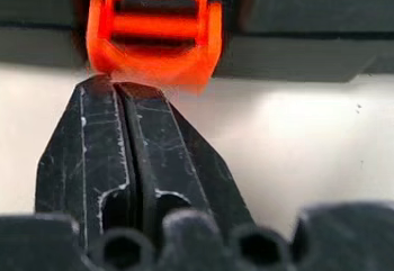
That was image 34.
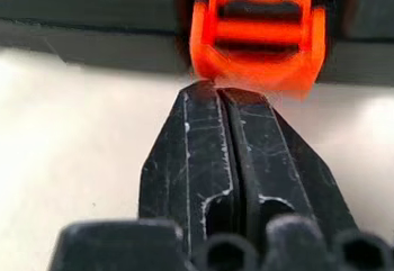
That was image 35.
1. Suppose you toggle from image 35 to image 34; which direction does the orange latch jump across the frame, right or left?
Left.
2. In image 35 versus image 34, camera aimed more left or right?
Left.
